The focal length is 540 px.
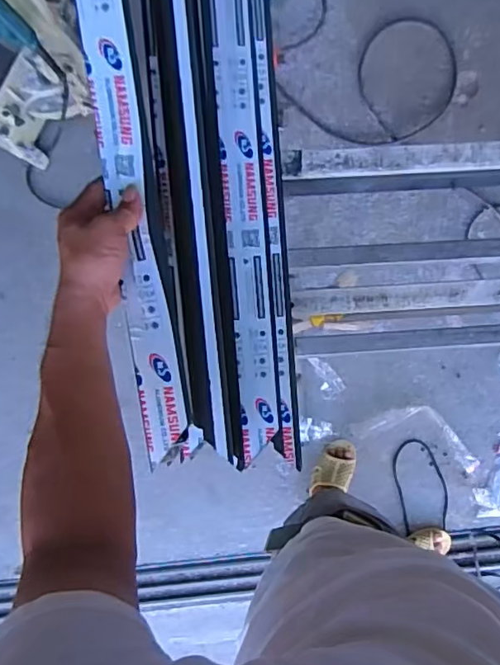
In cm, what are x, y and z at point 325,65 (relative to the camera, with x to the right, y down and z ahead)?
(21.3, -65.9, 154.6)

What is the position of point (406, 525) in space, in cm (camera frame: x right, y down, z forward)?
(41.5, 51.5, 131.1)

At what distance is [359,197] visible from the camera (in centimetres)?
147.8

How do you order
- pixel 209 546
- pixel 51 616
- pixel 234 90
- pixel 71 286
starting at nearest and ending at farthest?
1. pixel 51 616
2. pixel 71 286
3. pixel 234 90
4. pixel 209 546

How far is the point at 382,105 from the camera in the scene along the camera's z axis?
151.6 centimetres

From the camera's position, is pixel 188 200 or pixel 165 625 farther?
pixel 165 625

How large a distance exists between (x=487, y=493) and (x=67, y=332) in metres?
1.181

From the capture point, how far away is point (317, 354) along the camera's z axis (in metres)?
1.374

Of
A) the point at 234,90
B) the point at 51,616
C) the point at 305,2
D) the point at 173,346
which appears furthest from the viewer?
the point at 305,2

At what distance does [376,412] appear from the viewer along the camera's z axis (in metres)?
1.375

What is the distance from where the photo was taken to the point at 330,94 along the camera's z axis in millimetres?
1538

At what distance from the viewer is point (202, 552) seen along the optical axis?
138.6cm

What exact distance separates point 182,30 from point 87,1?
86 millimetres

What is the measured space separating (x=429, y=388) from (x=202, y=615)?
0.861 metres

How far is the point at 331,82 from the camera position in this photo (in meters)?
1.541

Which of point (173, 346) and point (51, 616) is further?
point (173, 346)

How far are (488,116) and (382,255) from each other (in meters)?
0.630

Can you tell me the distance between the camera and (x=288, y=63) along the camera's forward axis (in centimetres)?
154.8

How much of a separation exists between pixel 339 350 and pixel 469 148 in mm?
737

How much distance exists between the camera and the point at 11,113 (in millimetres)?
1510

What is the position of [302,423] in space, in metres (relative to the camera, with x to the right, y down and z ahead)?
(0.138, 0.239, 1.338)

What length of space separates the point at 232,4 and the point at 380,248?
1.748 ft
